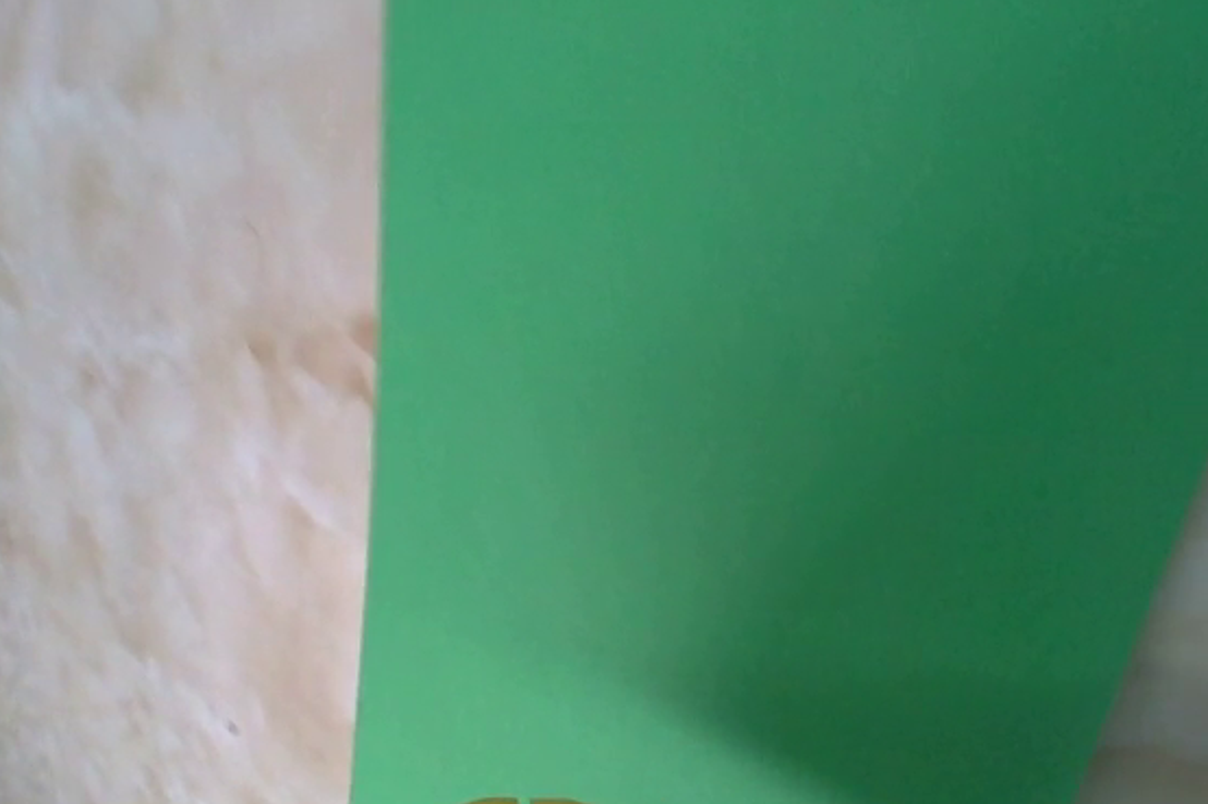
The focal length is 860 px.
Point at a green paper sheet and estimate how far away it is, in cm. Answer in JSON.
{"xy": [799, 332], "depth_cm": 10.4}
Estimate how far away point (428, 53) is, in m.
0.135
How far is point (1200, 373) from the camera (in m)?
0.079
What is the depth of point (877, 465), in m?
0.100
